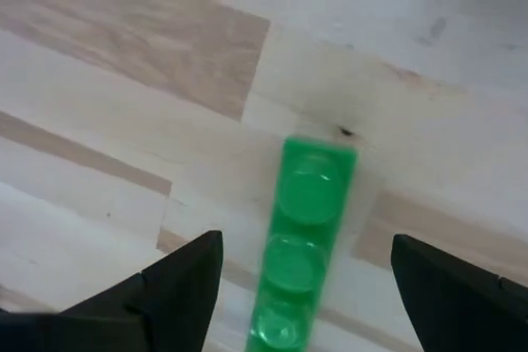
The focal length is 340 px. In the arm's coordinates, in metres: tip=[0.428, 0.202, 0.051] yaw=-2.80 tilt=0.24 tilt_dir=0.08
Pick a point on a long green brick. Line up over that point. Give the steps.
Long green brick: pixel (302, 272)
Going straight down, the gripper lands at: (317, 218)
Offset right in the picture ≈ -0.005 m
Offset up in the picture ≈ -0.024 m
Picture right, in the arm's axes = (cos(yaw), sin(yaw)) = (cos(-2.80), sin(-2.80)) = (-0.942, -0.335)
Picture up, in the arm's axes = (-sin(yaw), cos(yaw)) = (0.335, -0.942)
Move = offset right × picture right + offset up × picture up = -0.005 × (-0.942, -0.335) + (-0.024) × (0.335, -0.942) = (-0.003, 0.024) m
New position = tip + move = (0.428, 0.202) + (-0.003, 0.024) = (0.425, 0.226) m
Length of the move = √((-0.003)² + 0.024²) = 0.024 m
Lined up before the move (within 0.02 m)? 0.024 ≥ 0.02, so no
